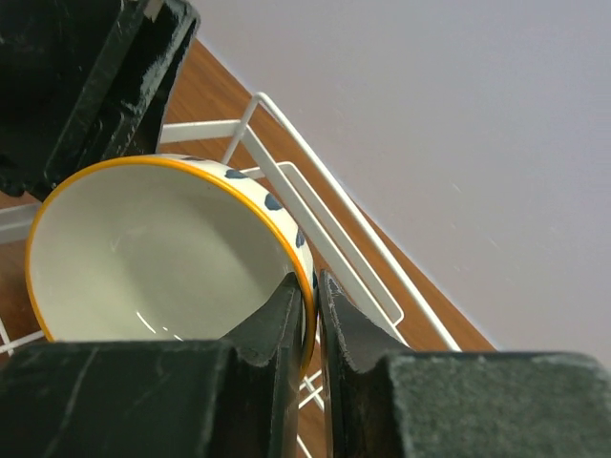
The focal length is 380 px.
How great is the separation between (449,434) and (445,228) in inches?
16.27

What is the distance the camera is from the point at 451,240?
421 mm

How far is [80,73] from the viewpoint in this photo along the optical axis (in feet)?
0.423

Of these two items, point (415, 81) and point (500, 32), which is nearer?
point (500, 32)

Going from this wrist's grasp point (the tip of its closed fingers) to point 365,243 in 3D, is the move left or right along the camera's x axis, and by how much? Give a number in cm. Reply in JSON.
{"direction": "right", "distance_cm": 6.0}

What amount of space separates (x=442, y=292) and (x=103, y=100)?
15.86 inches

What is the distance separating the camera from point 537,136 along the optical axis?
334mm

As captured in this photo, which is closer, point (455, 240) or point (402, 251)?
point (455, 240)

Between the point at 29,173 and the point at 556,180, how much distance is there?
1.267 ft

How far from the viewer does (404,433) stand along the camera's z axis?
0.096 ft

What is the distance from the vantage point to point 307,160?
1.512ft

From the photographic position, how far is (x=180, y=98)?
411 millimetres

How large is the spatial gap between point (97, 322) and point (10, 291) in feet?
0.404

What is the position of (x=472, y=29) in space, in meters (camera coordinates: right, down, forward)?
(0.140, -0.181, 0.326)

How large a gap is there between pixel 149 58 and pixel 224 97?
321 mm

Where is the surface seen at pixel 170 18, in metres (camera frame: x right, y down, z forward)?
(-0.055, -0.084, 0.144)

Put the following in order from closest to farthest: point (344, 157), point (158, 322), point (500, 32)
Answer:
point (158, 322) → point (500, 32) → point (344, 157)

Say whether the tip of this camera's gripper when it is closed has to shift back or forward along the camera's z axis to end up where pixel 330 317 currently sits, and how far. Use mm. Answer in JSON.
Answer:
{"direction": "back", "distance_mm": 53}

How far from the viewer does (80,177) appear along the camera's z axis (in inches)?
5.00

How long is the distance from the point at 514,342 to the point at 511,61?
29.8 cm

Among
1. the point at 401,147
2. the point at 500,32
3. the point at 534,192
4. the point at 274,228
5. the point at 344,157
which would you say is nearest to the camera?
the point at 274,228

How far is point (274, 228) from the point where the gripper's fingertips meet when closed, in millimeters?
37

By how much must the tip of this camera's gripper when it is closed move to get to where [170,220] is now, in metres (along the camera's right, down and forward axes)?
(-0.057, -0.024, 0.005)

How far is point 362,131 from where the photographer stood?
16.83 inches

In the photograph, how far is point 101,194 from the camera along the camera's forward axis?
137 millimetres

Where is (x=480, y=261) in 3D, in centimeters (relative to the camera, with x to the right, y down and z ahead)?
(18.4, 3.0, 41.2)

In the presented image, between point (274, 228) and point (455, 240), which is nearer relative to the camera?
point (274, 228)
